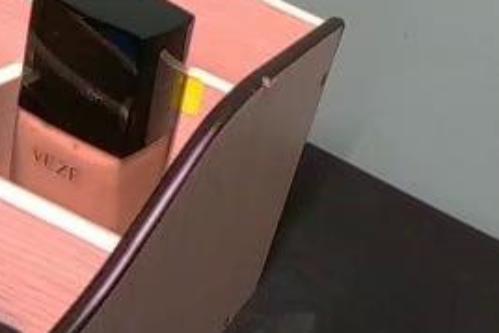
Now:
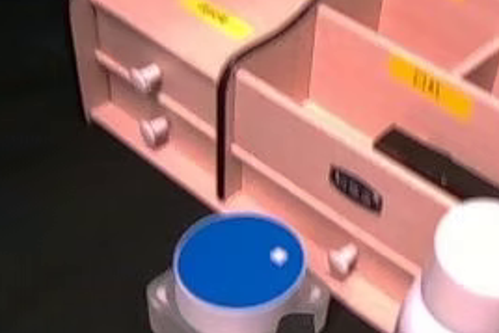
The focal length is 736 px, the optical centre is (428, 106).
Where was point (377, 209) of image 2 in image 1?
out of view
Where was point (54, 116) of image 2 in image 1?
out of view
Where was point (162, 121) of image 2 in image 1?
out of view
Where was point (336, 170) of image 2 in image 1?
out of view
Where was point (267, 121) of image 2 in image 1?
out of view
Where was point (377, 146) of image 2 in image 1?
out of view
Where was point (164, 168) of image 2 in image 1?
out of view
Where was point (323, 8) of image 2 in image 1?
out of view
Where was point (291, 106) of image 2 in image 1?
out of view
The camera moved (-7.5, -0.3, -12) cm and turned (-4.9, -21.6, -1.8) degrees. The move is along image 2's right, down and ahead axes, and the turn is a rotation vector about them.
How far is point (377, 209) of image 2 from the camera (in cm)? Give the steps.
Same point in image 1: out of view, so can't triangulate
Depth: about 32.7 cm
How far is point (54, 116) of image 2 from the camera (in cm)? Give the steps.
Same point in image 1: out of view, so can't triangulate
Depth: about 42.9 cm
